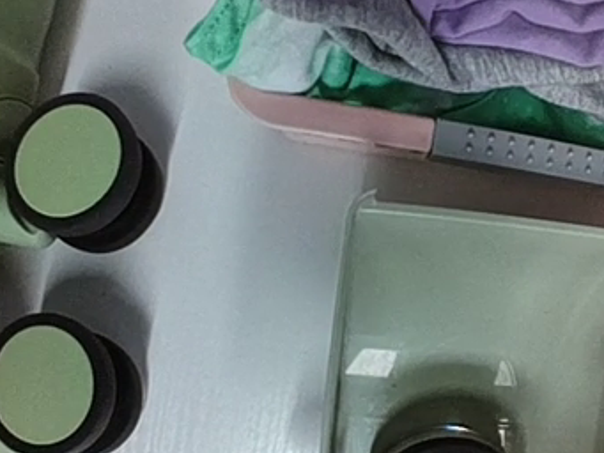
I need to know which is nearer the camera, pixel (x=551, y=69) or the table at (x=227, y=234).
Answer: pixel (x=551, y=69)
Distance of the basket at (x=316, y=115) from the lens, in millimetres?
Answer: 181 mm
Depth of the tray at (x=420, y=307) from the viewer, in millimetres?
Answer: 177 mm
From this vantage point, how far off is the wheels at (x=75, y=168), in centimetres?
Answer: 21.9 cm
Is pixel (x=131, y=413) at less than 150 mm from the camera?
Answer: no
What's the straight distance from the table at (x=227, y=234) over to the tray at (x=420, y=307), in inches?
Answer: 4.3 in
